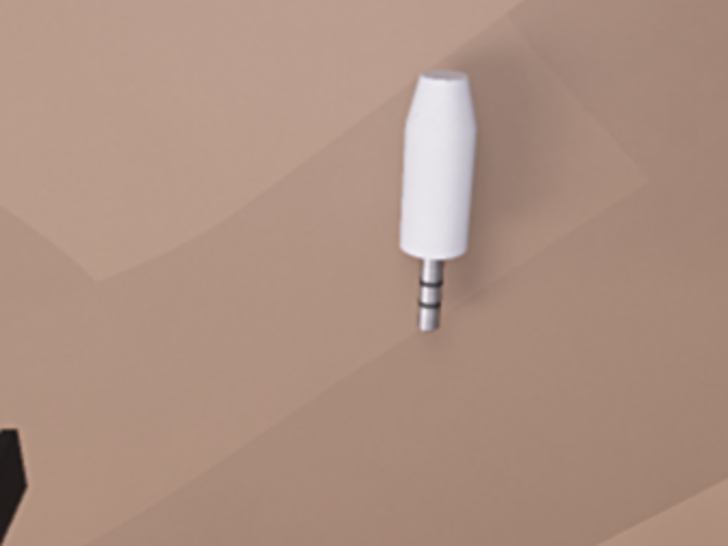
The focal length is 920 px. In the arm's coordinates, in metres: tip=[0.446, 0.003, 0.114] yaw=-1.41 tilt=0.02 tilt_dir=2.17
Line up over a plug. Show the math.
Plug: pixel (437, 181)
Where the gripper would land: (381, 284)
Error right in the image ≈ 0.006 m
Error up in the image ≈ 0.020 m
Image right, in the arm's axes = (cos(yaw), sin(yaw)) = (cos(-1.41), sin(-1.41)) = (0.160, -0.987)
Image up, in the arm's axes = (-sin(yaw), cos(yaw)) = (0.987, 0.160)
Move = error right × image right + error up × image up = 0.006 × (0.160, -0.987) + 0.020 × (0.987, 0.160) = (0.021, -0.003) m
New position = tip + move = (0.446, 0.003) + (0.021, -0.003) = (0.467, 0.000) m
Distance to move = √(0.021² + (-0.003)²) = 0.021 m
Lined up before the move (within 0.02 m)? 0.021 ≥ 0.02, so no
